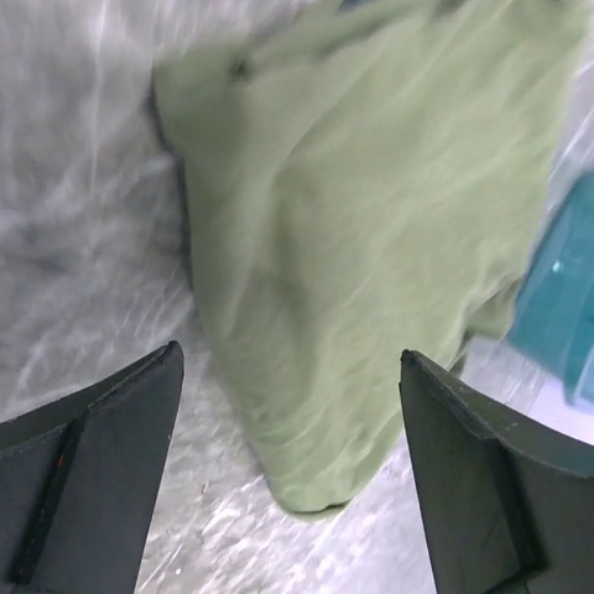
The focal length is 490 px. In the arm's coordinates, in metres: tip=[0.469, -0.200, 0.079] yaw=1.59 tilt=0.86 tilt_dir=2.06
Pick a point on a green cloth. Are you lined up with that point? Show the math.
Green cloth: pixel (366, 147)
Where the gripper would land if lowered straight down: (188, 293)
Offset right in the image ≈ 0.073 m
Offset up in the image ≈ 0.047 m
Image right, in the arm's axes = (cos(yaw), sin(yaw)) = (cos(1.59), sin(1.59)) = (-0.019, 1.000)
Image up, in the arm's axes = (-sin(yaw), cos(yaw)) = (-1.000, -0.019)
Move = offset right × image right + offset up × image up = 0.073 × (-0.019, 1.000) + 0.047 × (-1.000, -0.019) = (-0.048, 0.072) m
Goal = tip + move = (0.469, -0.200) + (-0.048, 0.072) = (0.421, -0.128) m
Distance to move = √((-0.048)² + 0.072²) = 0.087 m
Lined up (within 0.02 m)? 0.087 ≥ 0.02, so no
